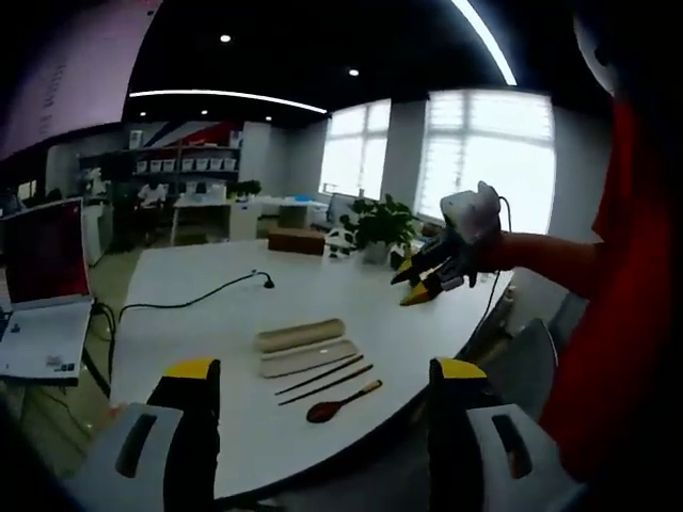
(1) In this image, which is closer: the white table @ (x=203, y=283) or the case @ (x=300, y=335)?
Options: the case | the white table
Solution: the case
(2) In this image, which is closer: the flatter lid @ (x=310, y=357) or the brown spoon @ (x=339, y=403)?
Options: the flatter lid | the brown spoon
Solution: the brown spoon
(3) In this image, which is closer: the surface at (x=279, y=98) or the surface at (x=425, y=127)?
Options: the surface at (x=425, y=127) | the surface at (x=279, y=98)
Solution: the surface at (x=425, y=127)
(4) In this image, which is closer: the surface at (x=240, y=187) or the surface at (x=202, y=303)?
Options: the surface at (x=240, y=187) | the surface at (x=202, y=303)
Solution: the surface at (x=202, y=303)
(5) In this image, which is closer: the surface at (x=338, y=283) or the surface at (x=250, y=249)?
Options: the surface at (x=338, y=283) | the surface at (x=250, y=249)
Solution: the surface at (x=338, y=283)
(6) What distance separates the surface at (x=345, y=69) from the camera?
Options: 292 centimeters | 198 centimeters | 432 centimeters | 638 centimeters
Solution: 292 centimeters
